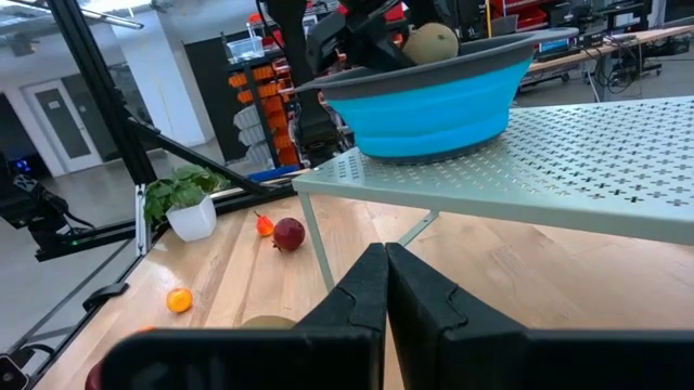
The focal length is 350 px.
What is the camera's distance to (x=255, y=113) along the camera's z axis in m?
2.752

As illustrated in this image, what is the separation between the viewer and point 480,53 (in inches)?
9.10

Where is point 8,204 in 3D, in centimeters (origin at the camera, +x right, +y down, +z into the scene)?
(-67.4, 1.3, 68.6)

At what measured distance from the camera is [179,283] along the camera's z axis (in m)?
0.522

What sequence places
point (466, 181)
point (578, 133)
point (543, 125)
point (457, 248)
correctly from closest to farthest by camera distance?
point (466, 181) < point (578, 133) < point (543, 125) < point (457, 248)

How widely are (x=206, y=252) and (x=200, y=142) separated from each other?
192.01 inches

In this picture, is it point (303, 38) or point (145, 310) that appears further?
point (303, 38)

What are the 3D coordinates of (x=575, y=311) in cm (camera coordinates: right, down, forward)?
(20.2, 10.2, 30.9)

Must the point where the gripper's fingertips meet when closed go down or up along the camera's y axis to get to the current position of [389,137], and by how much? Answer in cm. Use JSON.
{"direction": "up", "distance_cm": 6.8}

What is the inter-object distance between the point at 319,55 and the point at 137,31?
539.0 cm

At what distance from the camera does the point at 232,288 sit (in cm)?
47.6

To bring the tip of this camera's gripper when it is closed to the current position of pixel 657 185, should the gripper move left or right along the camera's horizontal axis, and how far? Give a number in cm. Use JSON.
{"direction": "right", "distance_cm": 15.5}

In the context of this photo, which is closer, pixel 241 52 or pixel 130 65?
pixel 241 52

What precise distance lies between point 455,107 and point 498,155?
0.056 meters

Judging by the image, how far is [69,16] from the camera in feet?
1.992

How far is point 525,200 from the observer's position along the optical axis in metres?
0.202

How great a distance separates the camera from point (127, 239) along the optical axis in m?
0.769

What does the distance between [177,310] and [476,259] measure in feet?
1.233

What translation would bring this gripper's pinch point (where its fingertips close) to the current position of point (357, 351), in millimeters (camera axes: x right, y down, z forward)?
(-10, -3, -75)

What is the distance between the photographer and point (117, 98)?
26.00 inches

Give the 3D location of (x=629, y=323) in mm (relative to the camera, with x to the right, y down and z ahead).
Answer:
(231, 104, 285)

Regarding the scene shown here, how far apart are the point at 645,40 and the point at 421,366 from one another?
3227 mm

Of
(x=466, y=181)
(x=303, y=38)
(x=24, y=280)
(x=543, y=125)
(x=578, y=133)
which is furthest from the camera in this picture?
(x=24, y=280)

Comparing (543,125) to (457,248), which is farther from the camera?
(457,248)

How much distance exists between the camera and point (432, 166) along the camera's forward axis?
0.289 meters

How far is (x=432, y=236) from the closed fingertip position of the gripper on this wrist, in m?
0.390

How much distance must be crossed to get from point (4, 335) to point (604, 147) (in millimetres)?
3135
